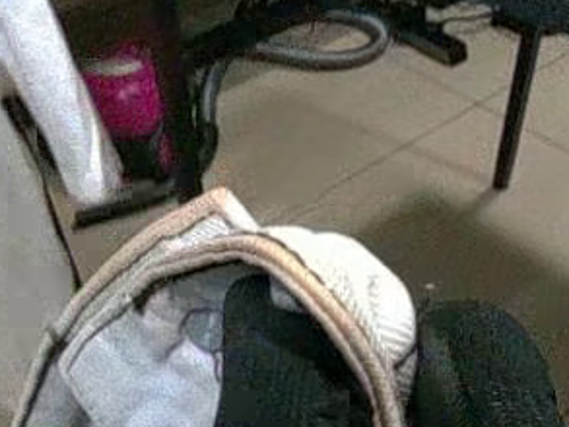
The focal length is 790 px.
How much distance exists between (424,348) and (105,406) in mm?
58

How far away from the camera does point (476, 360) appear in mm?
70

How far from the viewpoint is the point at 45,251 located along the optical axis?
652 mm

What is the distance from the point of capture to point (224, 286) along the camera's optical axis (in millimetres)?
98

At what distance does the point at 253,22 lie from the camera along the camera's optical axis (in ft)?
2.507

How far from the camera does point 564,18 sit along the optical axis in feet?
1.007

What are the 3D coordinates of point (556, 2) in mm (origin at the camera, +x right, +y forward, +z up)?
(106, 306, 82)

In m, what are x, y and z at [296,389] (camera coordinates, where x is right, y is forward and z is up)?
(0.001, 0.068, -0.015)

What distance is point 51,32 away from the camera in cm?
50.4

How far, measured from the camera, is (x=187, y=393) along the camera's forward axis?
113mm

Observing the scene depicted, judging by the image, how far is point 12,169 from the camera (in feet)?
1.952

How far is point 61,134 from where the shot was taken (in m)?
0.525

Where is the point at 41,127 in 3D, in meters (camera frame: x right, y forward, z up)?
(-0.162, 0.537, 0.057)
